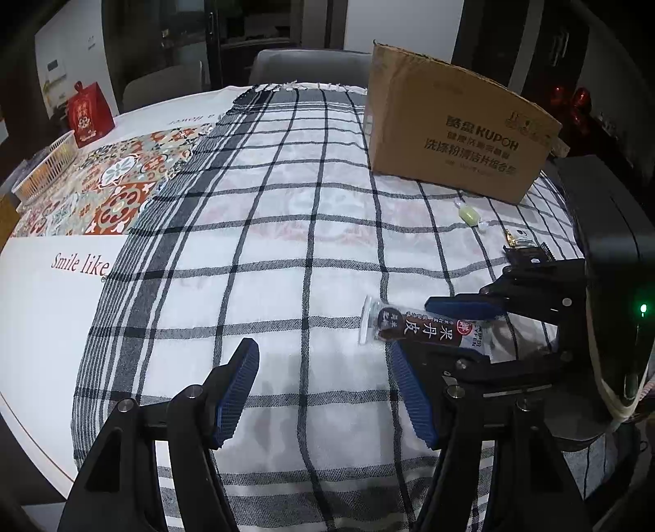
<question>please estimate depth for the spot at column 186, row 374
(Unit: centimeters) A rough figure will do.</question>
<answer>14cm from the camera.</answer>
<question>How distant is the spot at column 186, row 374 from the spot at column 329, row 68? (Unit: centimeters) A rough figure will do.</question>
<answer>They're about 77cm apart.</answer>
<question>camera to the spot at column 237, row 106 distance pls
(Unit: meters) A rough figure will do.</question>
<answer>0.42m or so.</answer>
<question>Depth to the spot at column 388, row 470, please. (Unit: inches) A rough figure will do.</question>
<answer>Somewhere near 5in.</answer>
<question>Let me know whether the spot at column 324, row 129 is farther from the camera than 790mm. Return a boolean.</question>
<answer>false</answer>
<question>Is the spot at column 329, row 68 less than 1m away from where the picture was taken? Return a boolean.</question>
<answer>true</answer>
